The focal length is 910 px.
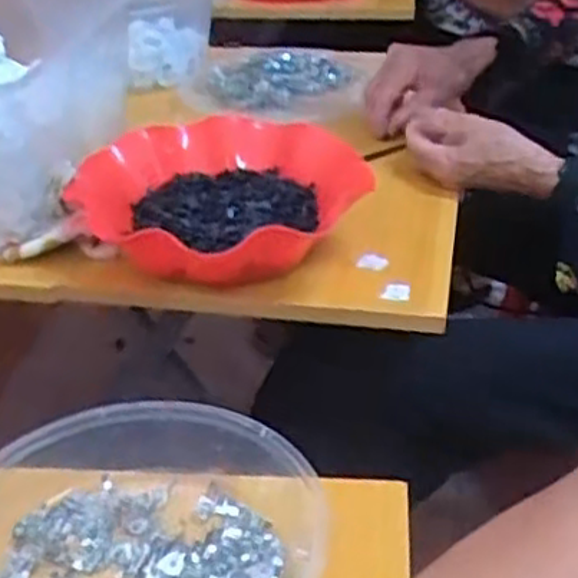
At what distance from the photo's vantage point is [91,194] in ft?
2.309

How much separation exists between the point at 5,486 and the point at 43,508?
2.4cm

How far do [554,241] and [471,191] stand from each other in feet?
0.278

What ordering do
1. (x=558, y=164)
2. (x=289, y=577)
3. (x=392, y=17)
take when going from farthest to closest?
(x=392, y=17)
(x=558, y=164)
(x=289, y=577)

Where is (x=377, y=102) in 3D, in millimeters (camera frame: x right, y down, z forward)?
(91, -191, 934)

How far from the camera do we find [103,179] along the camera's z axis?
734 millimetres

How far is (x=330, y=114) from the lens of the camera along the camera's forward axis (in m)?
1.013

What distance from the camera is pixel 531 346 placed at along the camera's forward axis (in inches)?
28.86

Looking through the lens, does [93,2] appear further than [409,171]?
Yes

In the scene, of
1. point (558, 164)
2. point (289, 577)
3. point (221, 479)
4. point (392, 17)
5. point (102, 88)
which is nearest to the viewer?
point (289, 577)

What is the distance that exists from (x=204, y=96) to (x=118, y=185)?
327 millimetres

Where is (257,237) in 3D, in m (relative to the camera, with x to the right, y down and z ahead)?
(-0.021, -0.035, 0.624)

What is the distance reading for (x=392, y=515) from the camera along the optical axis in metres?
0.498

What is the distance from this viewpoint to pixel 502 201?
2.561ft

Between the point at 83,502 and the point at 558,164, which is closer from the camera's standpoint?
the point at 83,502

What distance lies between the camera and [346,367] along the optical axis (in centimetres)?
76.5

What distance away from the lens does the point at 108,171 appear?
746 mm

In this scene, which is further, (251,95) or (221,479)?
(251,95)

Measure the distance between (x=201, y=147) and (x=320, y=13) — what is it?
0.684 meters

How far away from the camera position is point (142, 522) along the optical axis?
0.492m

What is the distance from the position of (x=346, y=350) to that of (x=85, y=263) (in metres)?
0.223

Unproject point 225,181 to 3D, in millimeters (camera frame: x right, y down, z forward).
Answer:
(-55, -93, 797)

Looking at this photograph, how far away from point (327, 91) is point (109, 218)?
0.419m
